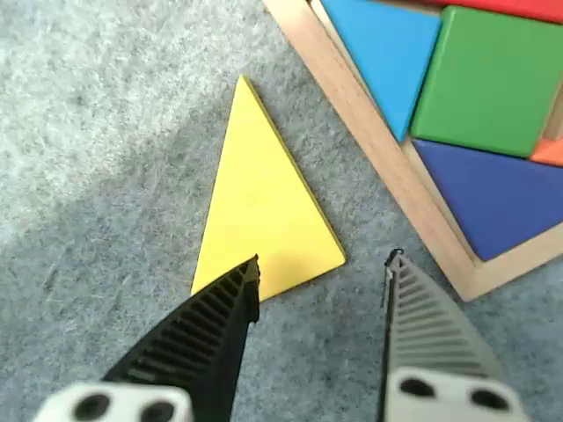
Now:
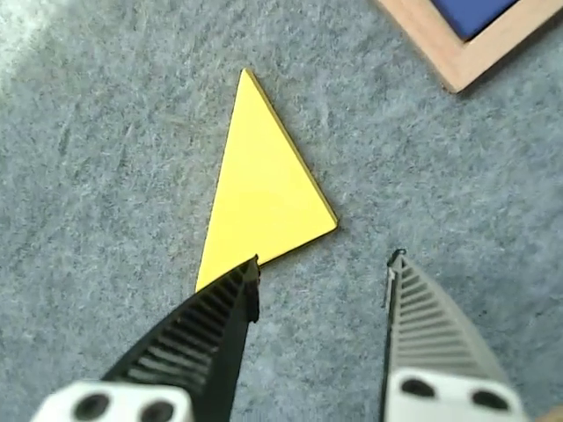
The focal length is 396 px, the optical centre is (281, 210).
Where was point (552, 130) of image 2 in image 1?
[538, 329]
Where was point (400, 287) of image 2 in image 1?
on the gripper
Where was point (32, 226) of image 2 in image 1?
[7, 351]
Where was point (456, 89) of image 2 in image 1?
[463, 298]
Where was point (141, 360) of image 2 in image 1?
on the gripper
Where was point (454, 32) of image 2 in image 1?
[469, 254]
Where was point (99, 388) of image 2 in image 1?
on the gripper
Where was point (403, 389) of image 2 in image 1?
on the gripper
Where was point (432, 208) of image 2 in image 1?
hidden
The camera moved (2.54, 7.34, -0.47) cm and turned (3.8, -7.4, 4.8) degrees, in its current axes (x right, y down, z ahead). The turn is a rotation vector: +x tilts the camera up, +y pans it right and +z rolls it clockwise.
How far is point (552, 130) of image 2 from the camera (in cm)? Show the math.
Same point in image 1: (538, 329)
Lens distortion: small
Corrected for the turn = (538, 329) rotated by (-3.8, 7.4, -4.8) degrees = (637, 345)
Parallax in y = 345 - 130 = 215 px
Pixels from centre = 345 - 210 = 135 px
Depth = (focal length × move down - pixels from centre × move ahead) / parallax = (396 × 7.34 - 135 × (-0.47)) / 215 = (2906.64 - (-63.45)) / 215 = 2970.09 / 215 = 13.8 cm
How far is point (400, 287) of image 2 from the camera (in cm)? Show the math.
Same point in image 1: it moves with the camera, so can't triangulate
Estimated depth ≈ 10.6 cm
